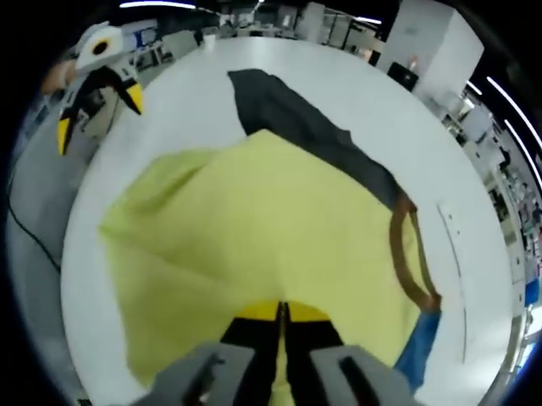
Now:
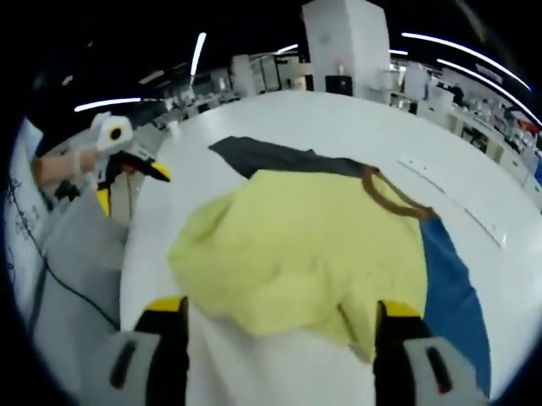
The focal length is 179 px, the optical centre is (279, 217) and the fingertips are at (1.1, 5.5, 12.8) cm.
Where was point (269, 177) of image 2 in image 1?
[274, 144]
